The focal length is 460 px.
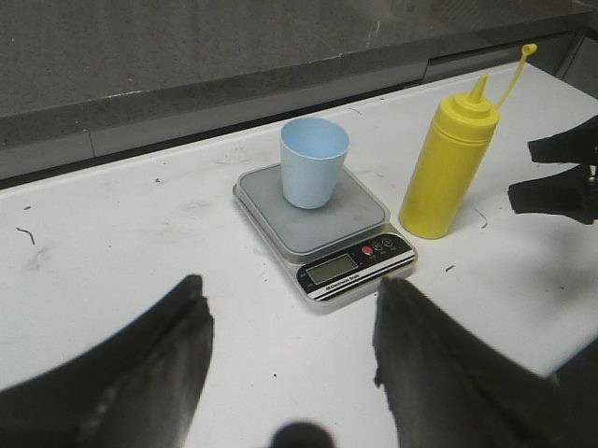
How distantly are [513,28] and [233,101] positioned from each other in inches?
23.10

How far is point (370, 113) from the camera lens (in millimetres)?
766

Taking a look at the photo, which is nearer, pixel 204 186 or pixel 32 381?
pixel 32 381

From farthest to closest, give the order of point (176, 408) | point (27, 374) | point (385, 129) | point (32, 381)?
point (385, 129) → point (27, 374) → point (176, 408) → point (32, 381)

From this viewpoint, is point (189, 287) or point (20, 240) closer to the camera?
point (189, 287)

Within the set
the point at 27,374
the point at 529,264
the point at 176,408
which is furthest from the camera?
the point at 529,264

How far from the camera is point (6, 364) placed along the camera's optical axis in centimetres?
39.2

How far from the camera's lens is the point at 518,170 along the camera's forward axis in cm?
68.5

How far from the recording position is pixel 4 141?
0.514 metres

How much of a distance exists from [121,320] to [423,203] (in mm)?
342

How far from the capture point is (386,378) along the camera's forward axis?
0.109m

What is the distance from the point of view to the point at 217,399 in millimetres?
388

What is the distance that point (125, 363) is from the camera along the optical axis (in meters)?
0.075

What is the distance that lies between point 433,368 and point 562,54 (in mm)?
1175

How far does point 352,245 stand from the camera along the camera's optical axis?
505 millimetres

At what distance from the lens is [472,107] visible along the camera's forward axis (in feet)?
1.477

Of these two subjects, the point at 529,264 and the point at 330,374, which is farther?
the point at 529,264

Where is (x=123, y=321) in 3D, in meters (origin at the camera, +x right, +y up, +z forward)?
(-0.166, -0.112, 0.435)

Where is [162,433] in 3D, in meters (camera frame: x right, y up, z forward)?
(-0.025, -0.043, 0.085)

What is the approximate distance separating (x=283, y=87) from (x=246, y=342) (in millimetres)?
387

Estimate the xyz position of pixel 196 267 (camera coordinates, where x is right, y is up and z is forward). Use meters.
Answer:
(-0.110, -0.069, 0.490)

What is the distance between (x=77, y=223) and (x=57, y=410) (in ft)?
1.656

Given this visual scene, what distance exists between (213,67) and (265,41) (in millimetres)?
121
